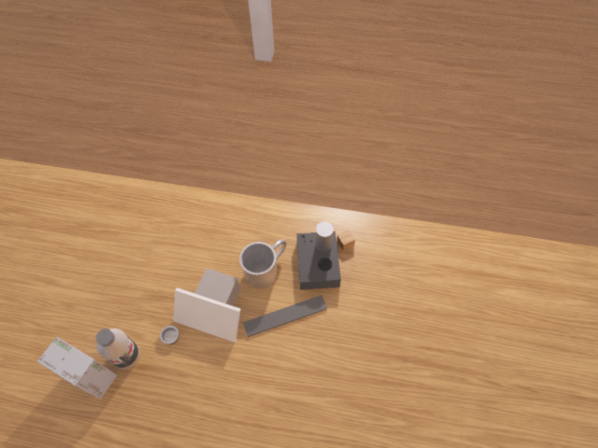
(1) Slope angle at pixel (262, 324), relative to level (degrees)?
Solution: 1°
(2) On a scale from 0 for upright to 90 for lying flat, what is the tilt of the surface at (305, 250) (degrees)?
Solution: 90°
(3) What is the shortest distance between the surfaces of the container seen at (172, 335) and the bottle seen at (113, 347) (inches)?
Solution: 1.8 inches
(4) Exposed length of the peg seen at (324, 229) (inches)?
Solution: 2.7 inches
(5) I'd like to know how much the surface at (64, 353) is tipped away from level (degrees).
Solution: 0°
